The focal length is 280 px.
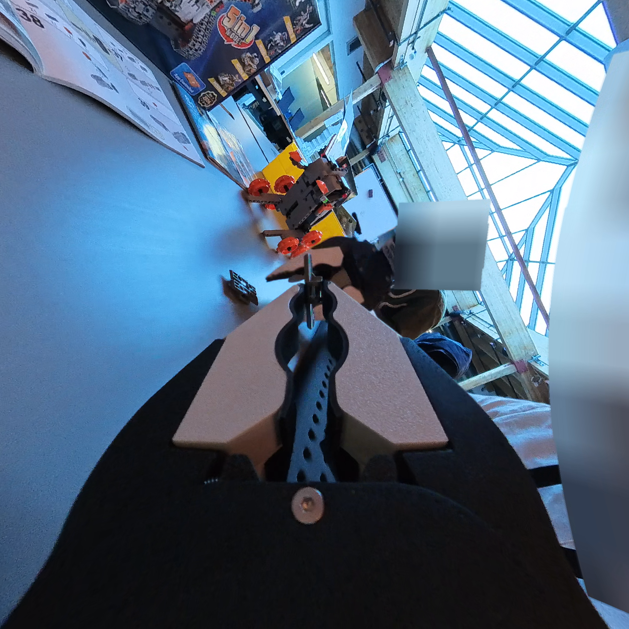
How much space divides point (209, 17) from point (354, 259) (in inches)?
13.33

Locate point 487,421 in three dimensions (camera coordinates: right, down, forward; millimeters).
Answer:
(43, 26, 69)

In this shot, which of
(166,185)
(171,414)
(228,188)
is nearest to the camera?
(171,414)

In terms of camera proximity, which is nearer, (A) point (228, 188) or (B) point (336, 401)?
(B) point (336, 401)

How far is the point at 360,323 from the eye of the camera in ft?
0.34

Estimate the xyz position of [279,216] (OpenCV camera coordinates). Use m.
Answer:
(-0.075, -0.216, 0.610)

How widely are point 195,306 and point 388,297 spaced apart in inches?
41.50

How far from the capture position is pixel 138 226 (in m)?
0.19

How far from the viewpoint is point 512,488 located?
0.06 metres

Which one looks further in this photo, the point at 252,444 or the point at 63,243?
the point at 63,243

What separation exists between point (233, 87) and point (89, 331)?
1.599ft

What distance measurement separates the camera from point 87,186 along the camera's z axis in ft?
0.53

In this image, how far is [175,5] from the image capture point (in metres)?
0.30

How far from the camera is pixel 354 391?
0.251ft

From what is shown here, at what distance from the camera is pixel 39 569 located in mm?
82

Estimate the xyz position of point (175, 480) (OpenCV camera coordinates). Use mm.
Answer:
(-28, 34, 58)

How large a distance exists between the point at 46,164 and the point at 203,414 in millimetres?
168

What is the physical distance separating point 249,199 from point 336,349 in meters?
0.41

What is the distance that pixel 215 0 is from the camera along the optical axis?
0.32 metres

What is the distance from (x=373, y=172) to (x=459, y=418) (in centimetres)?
436.1

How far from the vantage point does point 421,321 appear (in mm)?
1384

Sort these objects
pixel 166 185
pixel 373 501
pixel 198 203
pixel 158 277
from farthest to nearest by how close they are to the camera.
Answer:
pixel 198 203 → pixel 166 185 → pixel 158 277 → pixel 373 501

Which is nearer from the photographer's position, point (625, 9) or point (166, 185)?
point (166, 185)
